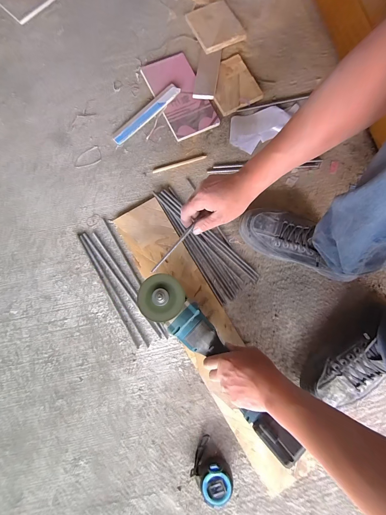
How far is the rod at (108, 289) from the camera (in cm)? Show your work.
Edges: (80, 232), (141, 344)
Actual size: about 27.1 cm
Size in pixels = sqrt((141 - 80)^2 + (344 - 232)^2) = 128 px
Focal length: about 240 px
Distance from the camera = focal length * actual size / size in pixels = 240 * 27.1 / 128 = 50.8 cm
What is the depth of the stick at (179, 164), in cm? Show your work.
Edges: (151, 172), (206, 156)
Actual size: about 13.7 cm
Size in pixels = sqrt((206 - 151)^2 + (172 - 156)^2) = 57 px
Distance from the camera = focal length * actual size / size in pixels = 240 * 13.7 / 57 = 57.7 cm
